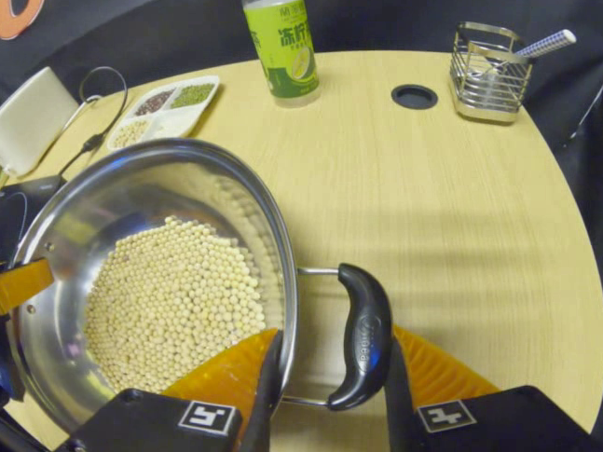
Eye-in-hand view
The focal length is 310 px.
Operator: The point at (x=397, y=173) and the point at (x=344, y=70): how much farther off is the second one? Round it. Say it as you would aloud.
Robot: twelve centimetres
Operator: what depth is the worktop @ (x=472, y=218) at
Round it. Say it as you would aloud.
Robot: twenty-two centimetres
Operator: Which of the point at (x=311, y=394) and the point at (x=246, y=85) is at the greater distance from the camera?
Robot: the point at (x=246, y=85)
Operator: What margin of depth does the point at (x=272, y=239) have over the point at (x=426, y=418)? Round it. Say it as you would aloud.
Robot: ten centimetres
Operator: Tell me how far into the scene the point at (x=334, y=341) sits, measured from the camera. Round it. Say it as you would aloud.
Robot: twenty centimetres
Operator: If I drew a straight line from the worktop @ (x=472, y=218) to the point at (x=272, y=239), how long would it be? Round it. Say it as you would aloud.
Robot: seventeen centimetres
